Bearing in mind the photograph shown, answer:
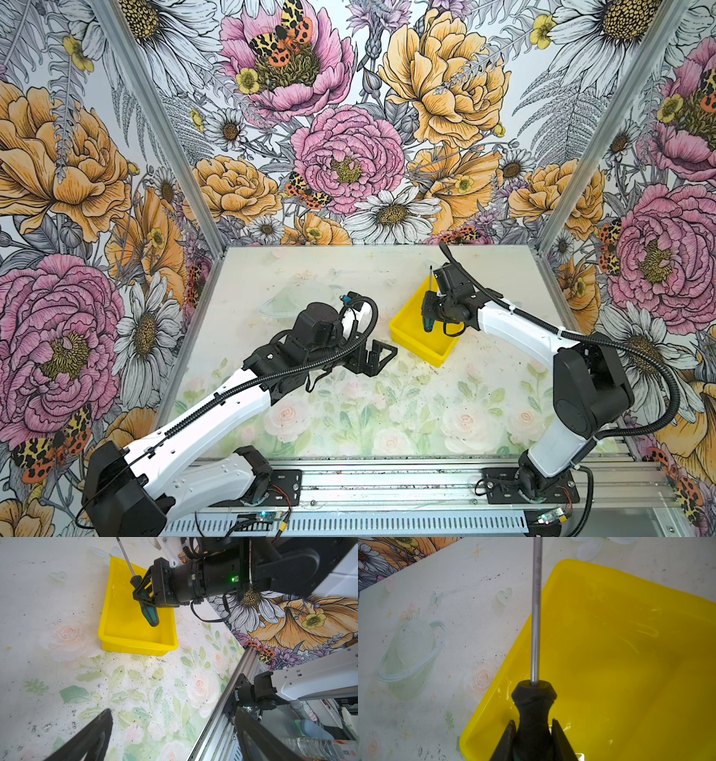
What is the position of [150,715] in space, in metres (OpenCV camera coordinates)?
(-0.059, 0.156, 0.300)

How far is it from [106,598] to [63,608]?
0.107m

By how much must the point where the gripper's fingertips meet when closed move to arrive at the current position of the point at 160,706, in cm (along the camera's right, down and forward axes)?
(-3.6, 9.5, 22.5)

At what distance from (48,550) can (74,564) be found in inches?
2.51

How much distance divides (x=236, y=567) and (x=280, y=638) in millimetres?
548

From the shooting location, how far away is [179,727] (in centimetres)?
32.1

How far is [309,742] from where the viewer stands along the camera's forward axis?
1.610 feet

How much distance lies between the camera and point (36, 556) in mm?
323

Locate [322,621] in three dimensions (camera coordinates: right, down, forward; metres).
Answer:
(0.530, -0.082, 0.451)

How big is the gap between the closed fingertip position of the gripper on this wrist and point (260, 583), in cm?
18.1

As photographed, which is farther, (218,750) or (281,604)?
(281,604)

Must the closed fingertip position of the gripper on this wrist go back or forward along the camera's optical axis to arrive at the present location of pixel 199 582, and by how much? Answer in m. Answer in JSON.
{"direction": "forward", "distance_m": 0.106}

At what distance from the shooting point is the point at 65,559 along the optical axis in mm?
359

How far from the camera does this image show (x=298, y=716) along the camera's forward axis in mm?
579

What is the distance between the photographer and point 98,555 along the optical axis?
1.391 ft

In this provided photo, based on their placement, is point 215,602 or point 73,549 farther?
point 215,602

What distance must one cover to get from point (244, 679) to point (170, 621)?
371mm

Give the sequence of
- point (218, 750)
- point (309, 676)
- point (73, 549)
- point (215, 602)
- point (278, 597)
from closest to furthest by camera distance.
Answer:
1. point (309, 676)
2. point (218, 750)
3. point (73, 549)
4. point (278, 597)
5. point (215, 602)

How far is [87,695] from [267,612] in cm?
69.1

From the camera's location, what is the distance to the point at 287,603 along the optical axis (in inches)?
19.43

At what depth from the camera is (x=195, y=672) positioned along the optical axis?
420 mm

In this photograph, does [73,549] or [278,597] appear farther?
[278,597]

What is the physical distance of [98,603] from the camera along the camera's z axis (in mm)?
351

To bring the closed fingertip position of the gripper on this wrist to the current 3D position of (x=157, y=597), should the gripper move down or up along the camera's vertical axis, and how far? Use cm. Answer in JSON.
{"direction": "up", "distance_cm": 12.8}

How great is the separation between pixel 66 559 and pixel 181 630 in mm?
394

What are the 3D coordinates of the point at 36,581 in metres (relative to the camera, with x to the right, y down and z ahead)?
(-0.332, -0.142, 0.298)

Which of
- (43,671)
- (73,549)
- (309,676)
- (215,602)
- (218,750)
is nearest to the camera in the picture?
(43,671)
